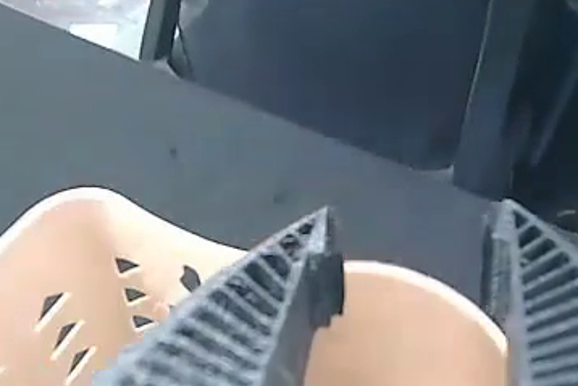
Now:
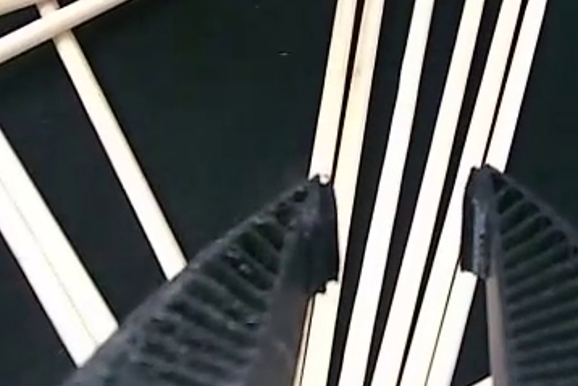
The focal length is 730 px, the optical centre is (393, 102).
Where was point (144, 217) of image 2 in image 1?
out of view
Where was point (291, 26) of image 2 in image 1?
out of view
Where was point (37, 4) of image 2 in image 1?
out of view
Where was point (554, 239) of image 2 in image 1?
on the gripper
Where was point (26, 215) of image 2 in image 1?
out of view
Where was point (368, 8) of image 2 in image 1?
out of view
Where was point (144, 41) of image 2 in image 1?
out of view
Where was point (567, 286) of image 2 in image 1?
on the gripper
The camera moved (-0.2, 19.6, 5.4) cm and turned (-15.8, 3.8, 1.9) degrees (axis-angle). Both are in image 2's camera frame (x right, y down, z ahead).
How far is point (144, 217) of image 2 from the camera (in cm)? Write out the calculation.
In image 1: out of view, so can't triangulate
Depth by eye: about 18.8 cm
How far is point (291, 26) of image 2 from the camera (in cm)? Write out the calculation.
In image 1: out of view, so can't triangulate
Depth by eye: about 22.0 cm
